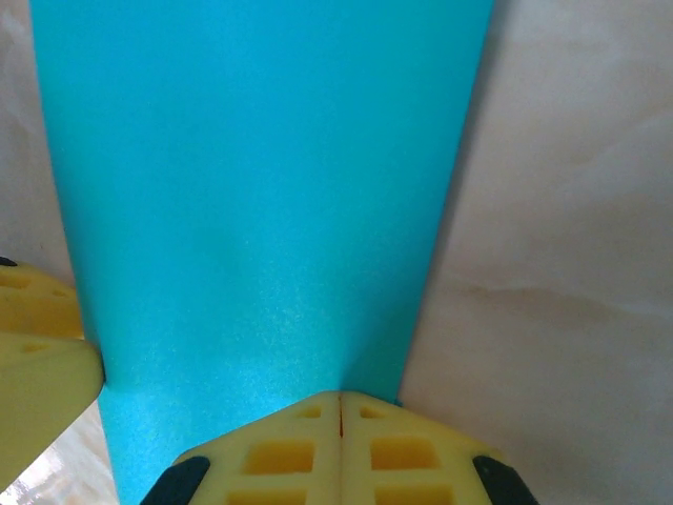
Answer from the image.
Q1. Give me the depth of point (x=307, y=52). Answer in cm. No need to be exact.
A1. 7

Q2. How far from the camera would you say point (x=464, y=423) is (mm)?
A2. 80

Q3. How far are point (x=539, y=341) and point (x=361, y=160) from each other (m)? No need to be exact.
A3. 0.04

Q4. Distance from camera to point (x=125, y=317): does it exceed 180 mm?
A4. Nope

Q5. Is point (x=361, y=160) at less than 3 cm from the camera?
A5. Nope

